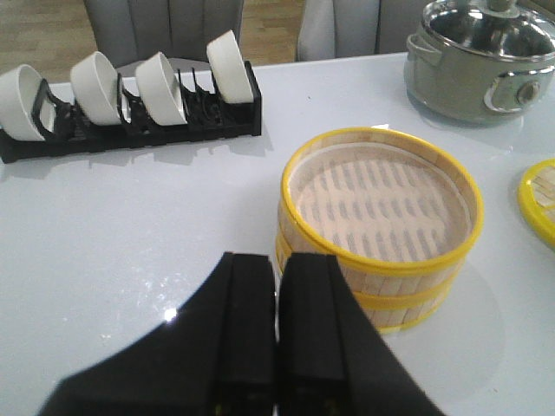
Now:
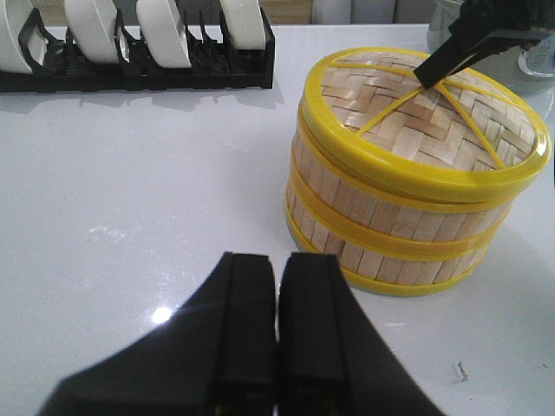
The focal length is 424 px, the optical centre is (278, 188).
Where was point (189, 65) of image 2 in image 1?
[185, 122]
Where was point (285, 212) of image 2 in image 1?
[276, 261]
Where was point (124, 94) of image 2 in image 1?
[128, 151]
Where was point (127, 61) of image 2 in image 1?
[129, 121]
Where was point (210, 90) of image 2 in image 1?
[205, 141]
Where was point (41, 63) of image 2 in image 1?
[51, 130]
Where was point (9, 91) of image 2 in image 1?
[25, 156]
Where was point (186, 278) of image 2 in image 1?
hidden
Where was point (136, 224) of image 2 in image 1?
[147, 282]
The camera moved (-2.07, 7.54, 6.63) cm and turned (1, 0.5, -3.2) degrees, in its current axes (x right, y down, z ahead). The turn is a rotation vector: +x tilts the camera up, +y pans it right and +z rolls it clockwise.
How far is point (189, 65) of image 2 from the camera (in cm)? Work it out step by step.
Same point in image 1: (185, 122)
Lens distortion: small
With the camera's turn undone = (185, 122) rotated by (-1, -0.5, 3.2) degrees = (185, 124)
Disparity in y = 124 − 65 = 59 px
Pixels from centre = 124 − 188 = -64 px
Depth = (focal length × move down − pixels from centre × move ahead) ÷ disparity = (424 × 7.54 − (-64) × 6.63) ÷ 59 = (3196.96 − (-424.32)) ÷ 59 = 3621.28 ÷ 59 = 61.4 cm
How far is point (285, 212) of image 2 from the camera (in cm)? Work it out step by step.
Same point in image 1: (276, 261)
Lens distortion: small
With the camera's turn undone = (276, 261) rotated by (-1, -0.5, 3.2) degrees = (268, 268)
Disparity in y = 268 − 212 = 56 px
Pixels from centre = 268 − 188 = 80 px
Depth = (focal length × move down − pixels from centre × move ahead) ÷ disparity = (424 × 7.54 − 80 × 6.63) ÷ 56 = (3196.96 − 530.4) ÷ 56 = 2666.56 ÷ 56 = 47.6 cm
